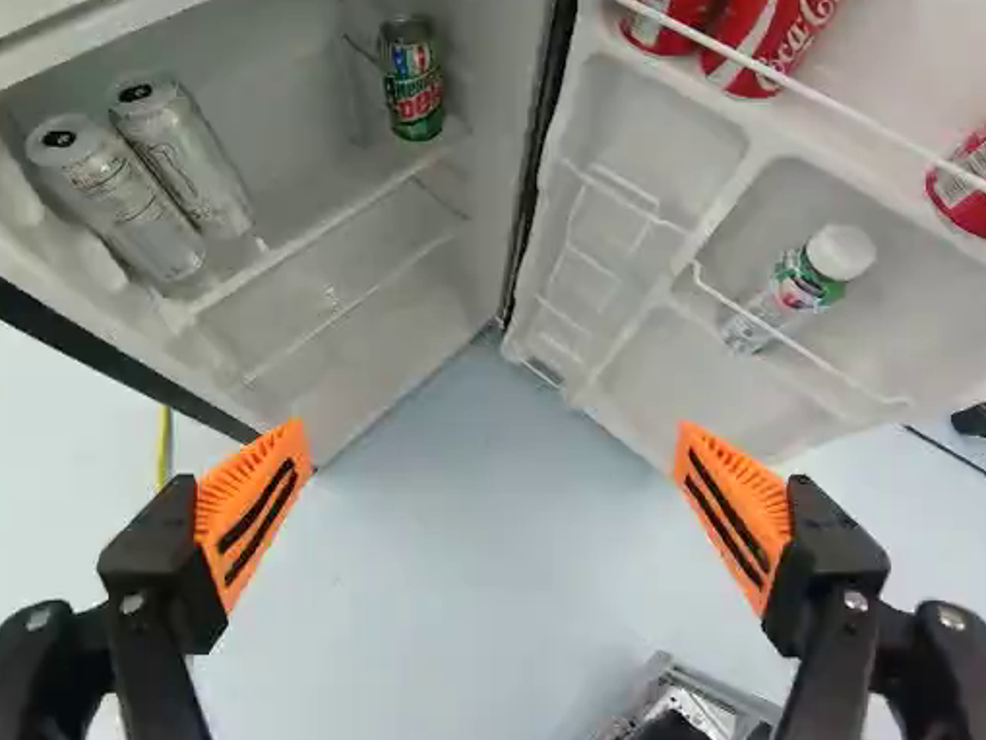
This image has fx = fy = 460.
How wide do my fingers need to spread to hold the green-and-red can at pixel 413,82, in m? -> 0.064 meters wide.
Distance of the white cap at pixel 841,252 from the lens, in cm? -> 32.6 centimeters or so.
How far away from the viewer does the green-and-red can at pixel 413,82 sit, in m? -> Estimated at 0.484 meters.
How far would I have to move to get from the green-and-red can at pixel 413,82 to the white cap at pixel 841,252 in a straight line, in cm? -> Roughly 41.8 centimeters in a straight line.
